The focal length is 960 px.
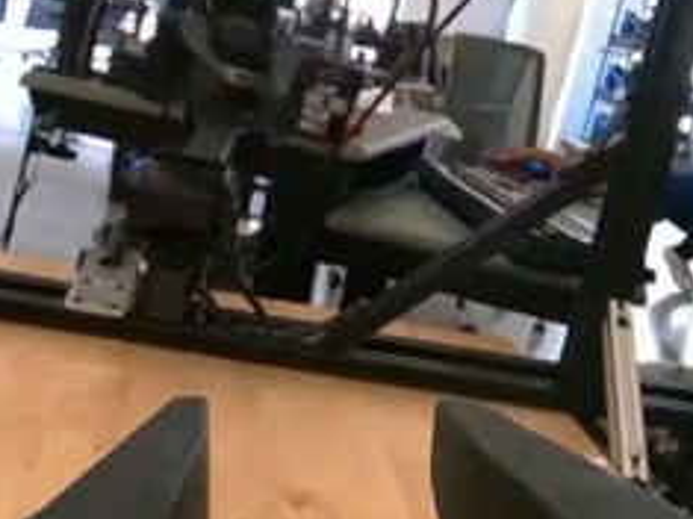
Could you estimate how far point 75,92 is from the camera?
1163mm

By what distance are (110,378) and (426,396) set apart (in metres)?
0.270

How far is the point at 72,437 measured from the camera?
607 mm

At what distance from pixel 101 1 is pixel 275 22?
2.146 feet

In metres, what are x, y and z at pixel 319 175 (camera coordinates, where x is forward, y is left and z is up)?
(1.113, 0.034, 0.097)

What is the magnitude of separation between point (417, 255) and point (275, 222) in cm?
17.4

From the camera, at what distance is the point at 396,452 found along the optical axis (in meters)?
0.697

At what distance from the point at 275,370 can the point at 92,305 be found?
0.538 ft

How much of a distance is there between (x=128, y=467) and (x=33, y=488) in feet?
1.626

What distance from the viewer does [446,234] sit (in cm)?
111.5

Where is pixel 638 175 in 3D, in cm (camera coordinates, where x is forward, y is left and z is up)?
(80.9, -23.4, 6.9)

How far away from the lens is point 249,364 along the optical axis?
31.40 inches

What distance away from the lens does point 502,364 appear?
888 mm

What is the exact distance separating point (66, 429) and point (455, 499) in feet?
1.828

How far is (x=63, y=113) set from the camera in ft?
3.868

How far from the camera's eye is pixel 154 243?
0.796 meters

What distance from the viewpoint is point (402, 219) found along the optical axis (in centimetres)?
114.7

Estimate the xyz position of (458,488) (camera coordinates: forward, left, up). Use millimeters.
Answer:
(98, -11, -23)
